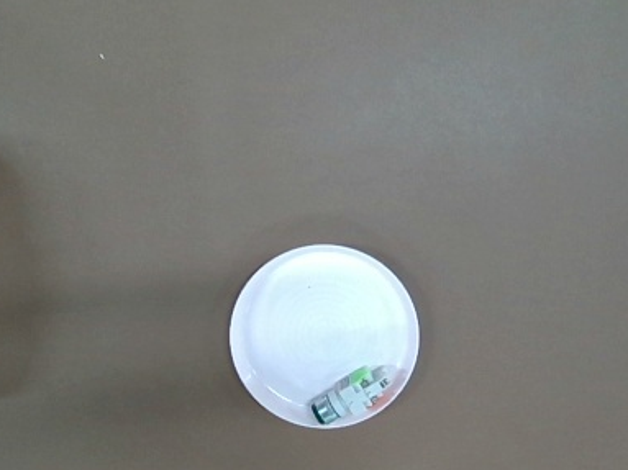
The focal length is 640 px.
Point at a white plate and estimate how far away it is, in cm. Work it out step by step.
Pixel: (323, 313)
Endpoints: (230, 336), (418, 336)
Span in pixels = 418 − 230 = 188 px
True span ≈ 18.5 cm
Depth = focal length × true span / span in pixels = 640 × 18.5 / 188 = 63.0 cm
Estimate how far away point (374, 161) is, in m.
0.603
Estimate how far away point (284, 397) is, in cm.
64.5
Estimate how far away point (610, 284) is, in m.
0.626
